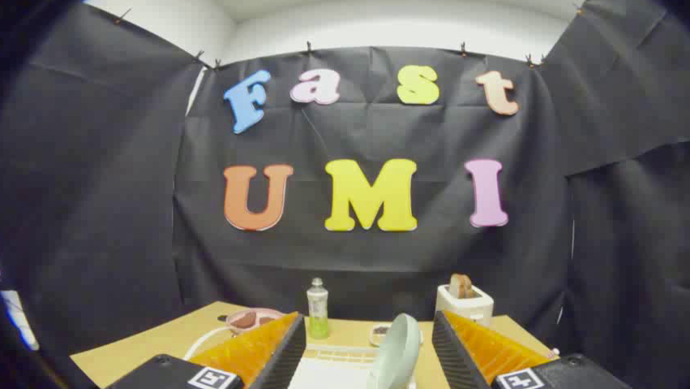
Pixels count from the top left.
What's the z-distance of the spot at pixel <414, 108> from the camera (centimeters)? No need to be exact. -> 107 cm
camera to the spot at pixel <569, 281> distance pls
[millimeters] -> 731 mm
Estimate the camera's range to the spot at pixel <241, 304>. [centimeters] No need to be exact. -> 94 cm
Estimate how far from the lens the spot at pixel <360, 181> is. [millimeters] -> 1030 mm
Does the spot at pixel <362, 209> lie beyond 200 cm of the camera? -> no
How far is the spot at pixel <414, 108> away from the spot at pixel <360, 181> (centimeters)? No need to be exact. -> 45 cm
